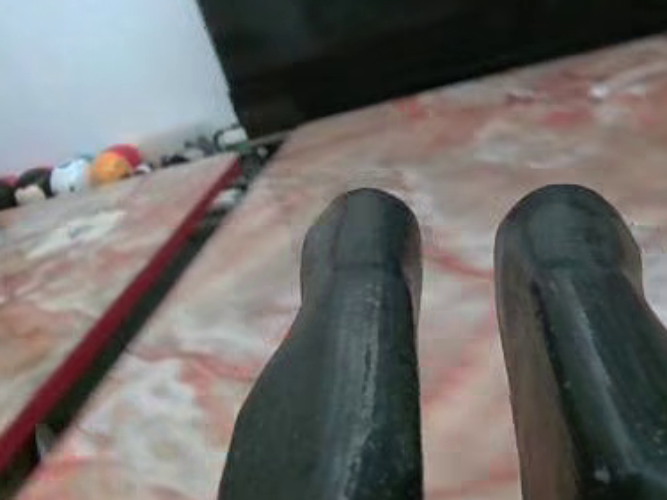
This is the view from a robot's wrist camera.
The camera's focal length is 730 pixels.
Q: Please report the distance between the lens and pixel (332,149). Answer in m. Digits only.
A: 0.83
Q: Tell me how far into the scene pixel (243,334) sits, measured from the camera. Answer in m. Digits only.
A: 0.51
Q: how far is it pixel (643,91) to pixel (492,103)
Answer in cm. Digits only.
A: 17
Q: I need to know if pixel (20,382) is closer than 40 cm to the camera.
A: No.
